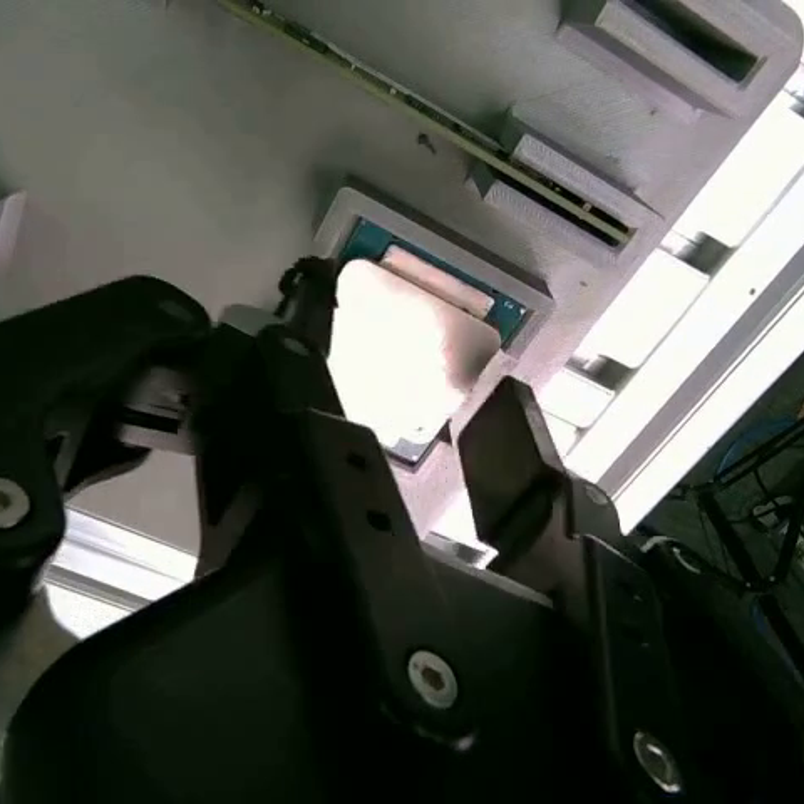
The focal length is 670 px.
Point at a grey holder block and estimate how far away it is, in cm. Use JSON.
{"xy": [697, 57], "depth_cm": 11.8}
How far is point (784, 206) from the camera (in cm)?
16.1
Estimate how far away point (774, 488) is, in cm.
115.0
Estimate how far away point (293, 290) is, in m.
0.138
